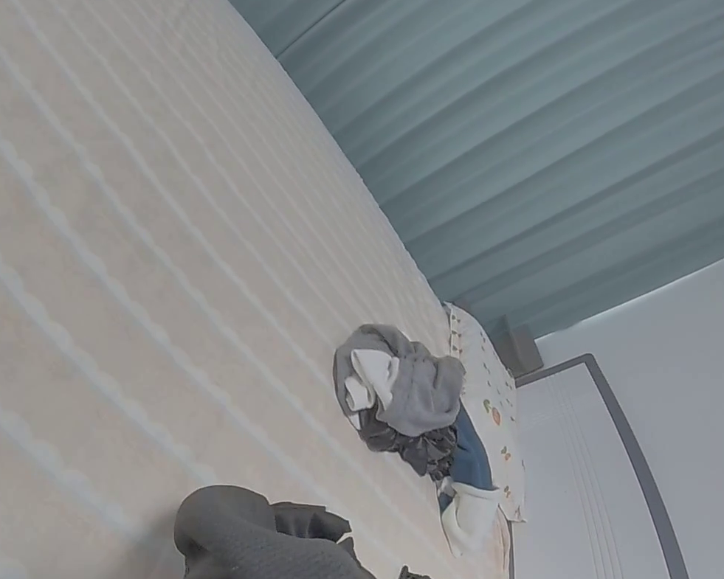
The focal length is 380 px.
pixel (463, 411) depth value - 73.3 centimeters
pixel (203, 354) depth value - 35.3 centimeters
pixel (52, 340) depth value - 22.4 centimeters
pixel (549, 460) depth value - 110.6 centimeters
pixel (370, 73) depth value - 151.2 centimeters
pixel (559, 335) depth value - 173.1 centimeters
